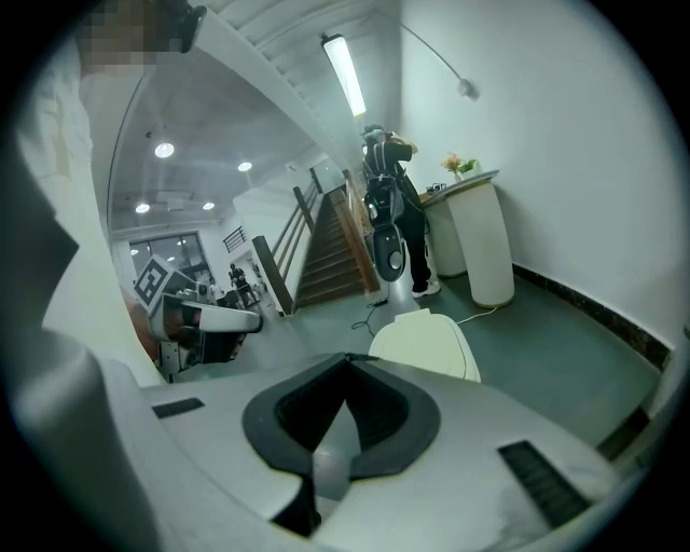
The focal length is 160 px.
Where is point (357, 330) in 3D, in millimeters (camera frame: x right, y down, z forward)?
(100, 507, 1333)

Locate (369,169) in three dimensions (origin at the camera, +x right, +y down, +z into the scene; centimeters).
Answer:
(19.6, -84.1, 120.8)

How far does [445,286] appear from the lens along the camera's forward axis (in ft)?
4.490

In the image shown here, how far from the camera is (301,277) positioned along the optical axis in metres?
3.054

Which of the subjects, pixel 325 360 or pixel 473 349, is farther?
pixel 473 349

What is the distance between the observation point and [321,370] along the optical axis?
0.276 ft

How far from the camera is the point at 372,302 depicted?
174.0 centimetres

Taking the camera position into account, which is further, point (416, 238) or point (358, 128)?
point (358, 128)

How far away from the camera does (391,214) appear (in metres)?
1.216

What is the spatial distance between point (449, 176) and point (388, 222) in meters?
1.072

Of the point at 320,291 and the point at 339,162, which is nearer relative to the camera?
the point at 320,291

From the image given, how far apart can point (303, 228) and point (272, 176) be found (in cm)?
306.5

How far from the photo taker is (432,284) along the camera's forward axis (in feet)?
4.559

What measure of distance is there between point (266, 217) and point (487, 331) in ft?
11.357

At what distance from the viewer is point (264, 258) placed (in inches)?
94.69

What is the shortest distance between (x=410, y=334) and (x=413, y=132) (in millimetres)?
2666

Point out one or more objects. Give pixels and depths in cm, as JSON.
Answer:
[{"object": "bin", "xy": [423, 344], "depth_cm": 31.9}]

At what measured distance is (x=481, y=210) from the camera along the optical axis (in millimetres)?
696
